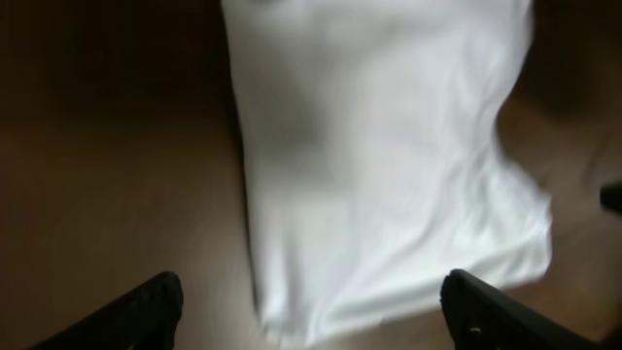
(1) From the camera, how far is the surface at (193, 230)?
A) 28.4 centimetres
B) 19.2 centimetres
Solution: B)
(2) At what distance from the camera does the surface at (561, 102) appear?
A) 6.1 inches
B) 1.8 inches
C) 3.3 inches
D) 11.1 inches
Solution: D)
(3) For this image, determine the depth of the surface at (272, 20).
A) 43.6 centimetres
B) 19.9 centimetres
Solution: B)
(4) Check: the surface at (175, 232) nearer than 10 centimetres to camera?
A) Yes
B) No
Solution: B)
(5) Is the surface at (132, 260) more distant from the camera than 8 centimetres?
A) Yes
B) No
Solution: A)
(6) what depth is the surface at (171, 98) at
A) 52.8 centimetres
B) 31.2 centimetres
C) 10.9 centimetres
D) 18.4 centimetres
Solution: D)
